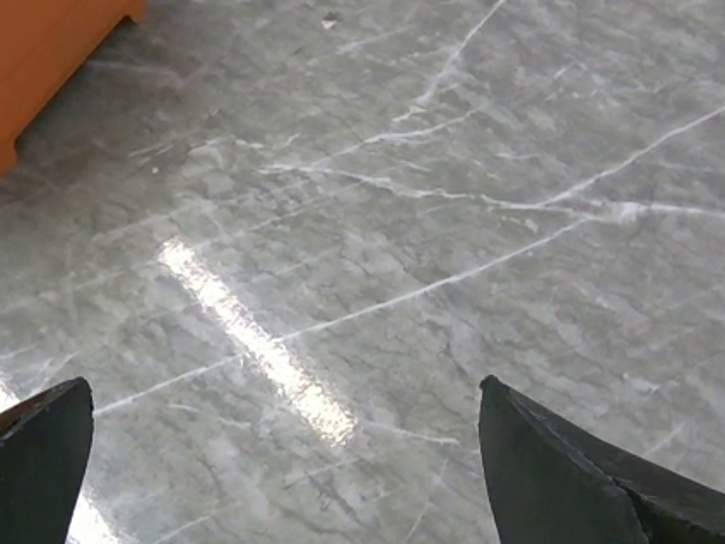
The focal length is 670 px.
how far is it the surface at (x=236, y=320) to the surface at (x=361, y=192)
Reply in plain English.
The estimated distance from the surface at (x=361, y=192) to the surface at (x=236, y=320) is 0.108 metres.
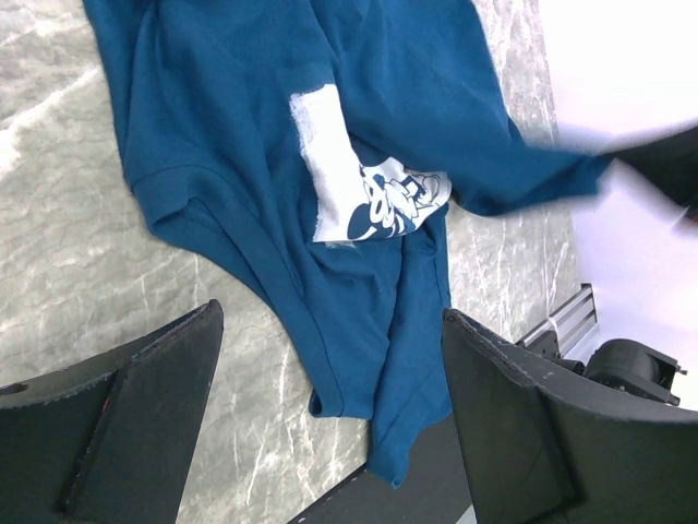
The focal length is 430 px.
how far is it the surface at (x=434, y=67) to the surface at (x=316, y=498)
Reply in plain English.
The estimated distance from the surface at (x=316, y=498) to the surface at (x=434, y=67) is 0.373 metres.
